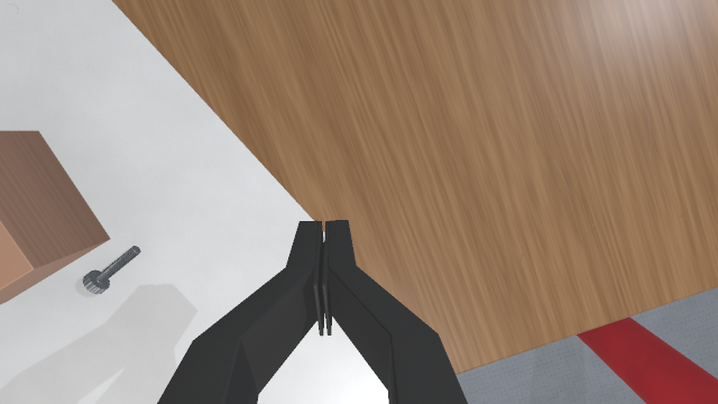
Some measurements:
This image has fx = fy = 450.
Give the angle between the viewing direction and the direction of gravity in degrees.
9 deg
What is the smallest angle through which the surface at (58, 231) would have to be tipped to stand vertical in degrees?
0 deg
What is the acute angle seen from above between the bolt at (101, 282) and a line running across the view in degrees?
38 deg
